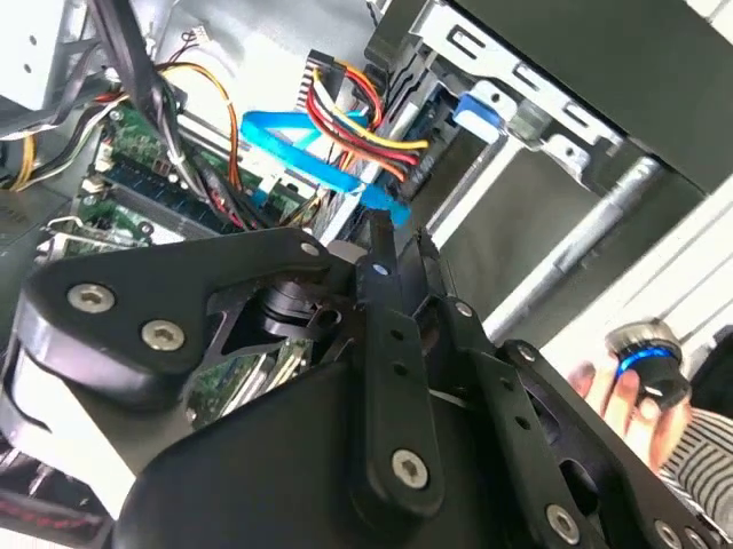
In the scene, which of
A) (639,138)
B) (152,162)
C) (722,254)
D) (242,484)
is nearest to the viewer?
(242,484)

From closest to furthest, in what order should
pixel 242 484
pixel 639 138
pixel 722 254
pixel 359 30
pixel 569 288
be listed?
pixel 242 484 → pixel 639 138 → pixel 569 288 → pixel 359 30 → pixel 722 254

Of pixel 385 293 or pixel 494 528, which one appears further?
pixel 385 293

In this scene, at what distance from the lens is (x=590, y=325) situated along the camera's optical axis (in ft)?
1.353

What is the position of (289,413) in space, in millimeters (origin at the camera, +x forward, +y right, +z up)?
(70, -12, -22)

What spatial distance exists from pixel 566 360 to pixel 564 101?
343mm

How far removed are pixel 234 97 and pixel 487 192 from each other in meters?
0.187

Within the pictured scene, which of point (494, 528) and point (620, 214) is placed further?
point (620, 214)

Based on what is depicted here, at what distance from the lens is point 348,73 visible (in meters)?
0.198

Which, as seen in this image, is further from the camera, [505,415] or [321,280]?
[321,280]

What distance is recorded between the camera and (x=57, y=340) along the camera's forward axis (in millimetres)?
62

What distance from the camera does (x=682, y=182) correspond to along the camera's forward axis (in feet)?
0.519

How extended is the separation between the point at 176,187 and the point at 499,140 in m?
0.237

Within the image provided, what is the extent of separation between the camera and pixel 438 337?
11.6 centimetres

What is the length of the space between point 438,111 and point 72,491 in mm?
352

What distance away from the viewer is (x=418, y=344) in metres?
0.091

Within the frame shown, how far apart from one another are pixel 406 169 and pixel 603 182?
2.78 inches

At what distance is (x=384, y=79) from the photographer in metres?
0.269

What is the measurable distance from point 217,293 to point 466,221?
0.889 ft

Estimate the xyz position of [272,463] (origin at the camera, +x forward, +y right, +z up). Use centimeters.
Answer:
(6.2, -1.3, -2.6)

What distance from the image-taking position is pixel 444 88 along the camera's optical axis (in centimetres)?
17.0

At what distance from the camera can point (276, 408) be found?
7.0 cm

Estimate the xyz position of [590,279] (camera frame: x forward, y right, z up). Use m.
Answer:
(0.178, 0.089, -0.003)
